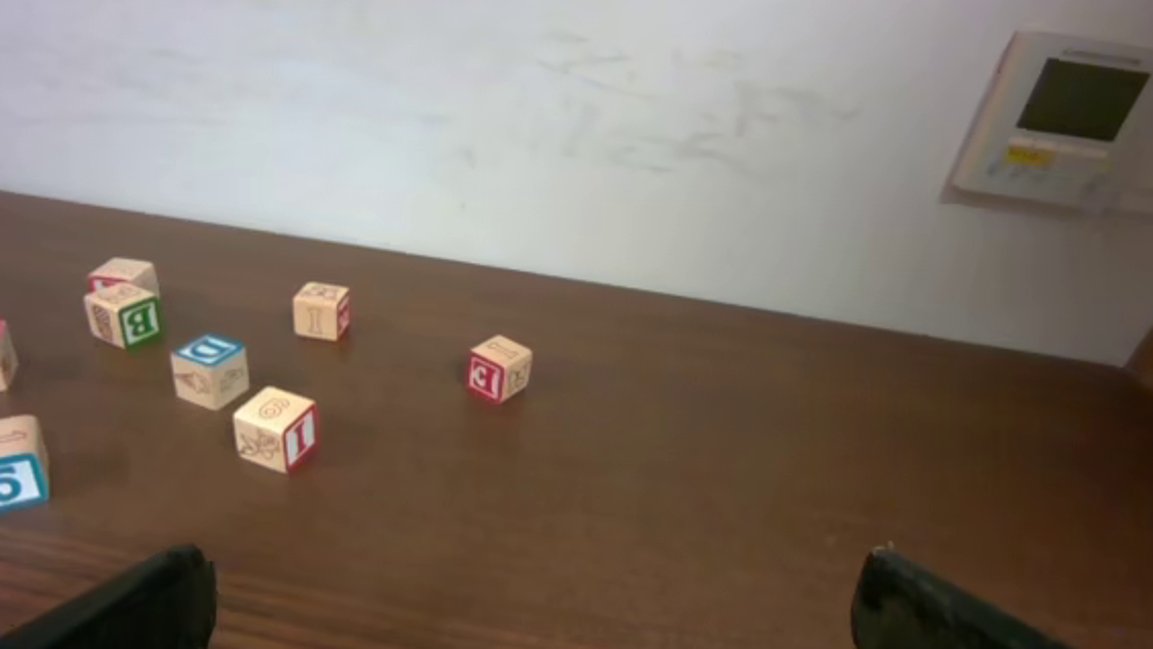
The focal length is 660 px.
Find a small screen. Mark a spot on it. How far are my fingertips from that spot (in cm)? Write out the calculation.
Where the fingertips would meet: at (529, 582), depth ≈ 9.5 cm
Small screen: at (1076, 123), depth ≈ 52.6 cm
Ahead = object depth - fingertip depth = 52.6 - 9.5 = 43.1 cm
Right of the fingertips ≈ 43.8 cm
Down from the fingertips ≈ -20.8 cm
Distance = √(ahead² + right² + down²) = √(43.1² + 43.8² + (-20.8)²) = 64.9 cm
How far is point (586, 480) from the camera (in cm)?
38.2
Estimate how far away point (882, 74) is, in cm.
53.3
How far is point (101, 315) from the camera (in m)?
0.420
